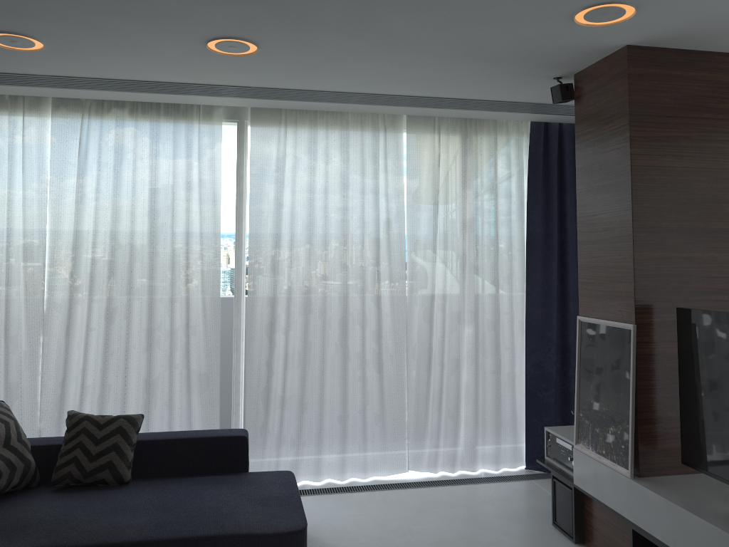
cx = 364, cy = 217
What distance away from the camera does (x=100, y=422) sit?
11.3 feet

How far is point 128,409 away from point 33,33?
241 cm

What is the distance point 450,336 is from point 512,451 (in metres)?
0.95

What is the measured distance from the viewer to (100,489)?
10.6 ft

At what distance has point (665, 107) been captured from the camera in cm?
307

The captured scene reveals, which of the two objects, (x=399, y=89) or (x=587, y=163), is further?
(x=399, y=89)

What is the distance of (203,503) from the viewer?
3.05 m

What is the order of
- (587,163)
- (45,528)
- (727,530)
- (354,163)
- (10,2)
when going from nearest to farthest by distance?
(727,530) < (10,2) < (45,528) < (587,163) < (354,163)

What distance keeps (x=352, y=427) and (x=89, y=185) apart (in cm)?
242

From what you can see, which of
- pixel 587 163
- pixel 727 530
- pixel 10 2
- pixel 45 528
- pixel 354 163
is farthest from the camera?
pixel 354 163

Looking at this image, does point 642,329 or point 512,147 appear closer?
point 642,329

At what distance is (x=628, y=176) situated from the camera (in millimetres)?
3024

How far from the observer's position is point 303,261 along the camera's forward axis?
171 inches

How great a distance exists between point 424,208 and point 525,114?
0.98m

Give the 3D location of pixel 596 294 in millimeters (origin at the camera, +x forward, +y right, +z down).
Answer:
(3282, 1209, 403)

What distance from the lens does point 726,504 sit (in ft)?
8.48

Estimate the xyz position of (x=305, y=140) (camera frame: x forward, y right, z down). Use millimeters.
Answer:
(4448, -415, -542)

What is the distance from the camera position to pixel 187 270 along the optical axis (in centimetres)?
420

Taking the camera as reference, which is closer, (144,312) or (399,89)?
(399,89)

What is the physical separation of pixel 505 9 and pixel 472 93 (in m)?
1.31

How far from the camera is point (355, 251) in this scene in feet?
14.7

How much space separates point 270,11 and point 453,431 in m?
3.16

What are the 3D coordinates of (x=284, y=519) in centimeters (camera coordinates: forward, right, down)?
(294, -37, 141)
